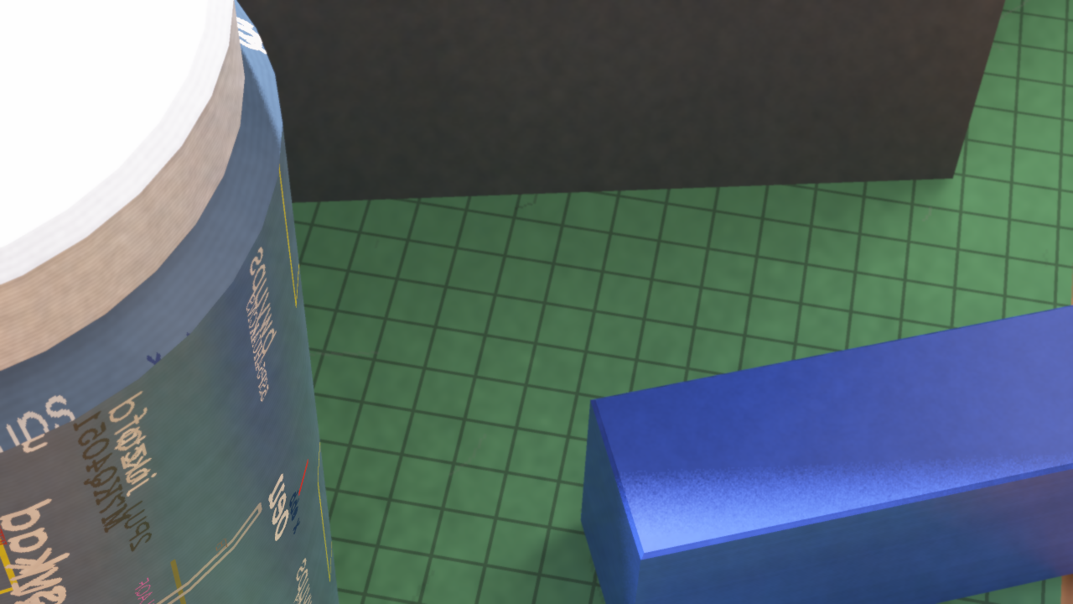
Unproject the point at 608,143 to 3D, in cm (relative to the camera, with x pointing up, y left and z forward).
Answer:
(2.7, -1.2, 34.8)

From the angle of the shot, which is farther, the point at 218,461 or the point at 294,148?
the point at 294,148

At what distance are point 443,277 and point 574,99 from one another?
0.038m

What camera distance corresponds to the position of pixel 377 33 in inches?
12.70

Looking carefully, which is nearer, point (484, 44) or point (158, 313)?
point (158, 313)

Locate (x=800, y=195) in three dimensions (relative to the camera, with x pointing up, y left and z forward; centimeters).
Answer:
(1.9, -4.7, 35.9)

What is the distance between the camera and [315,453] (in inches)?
9.57

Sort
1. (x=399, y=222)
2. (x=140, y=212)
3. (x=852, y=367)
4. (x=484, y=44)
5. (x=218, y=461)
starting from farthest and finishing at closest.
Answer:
(x=399, y=222), (x=484, y=44), (x=852, y=367), (x=218, y=461), (x=140, y=212)

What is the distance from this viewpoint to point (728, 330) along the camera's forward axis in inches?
13.43

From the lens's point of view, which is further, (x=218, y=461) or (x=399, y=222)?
(x=399, y=222)

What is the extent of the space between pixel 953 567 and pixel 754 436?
0.132ft

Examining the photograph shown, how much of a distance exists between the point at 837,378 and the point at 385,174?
0.096m

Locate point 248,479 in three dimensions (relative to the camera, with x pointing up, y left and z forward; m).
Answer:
(-0.019, 0.030, 0.215)

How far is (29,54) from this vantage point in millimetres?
180

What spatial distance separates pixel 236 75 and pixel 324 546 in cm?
8.6

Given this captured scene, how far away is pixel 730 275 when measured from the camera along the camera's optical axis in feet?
1.142

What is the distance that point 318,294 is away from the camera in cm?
34.4

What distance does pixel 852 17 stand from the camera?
0.327 meters

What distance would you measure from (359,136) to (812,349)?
84mm

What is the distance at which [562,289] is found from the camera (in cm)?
34.5

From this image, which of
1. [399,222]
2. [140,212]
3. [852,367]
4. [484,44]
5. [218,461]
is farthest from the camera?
[399,222]

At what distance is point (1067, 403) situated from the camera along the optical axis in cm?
29.1

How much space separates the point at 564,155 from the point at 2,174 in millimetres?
186
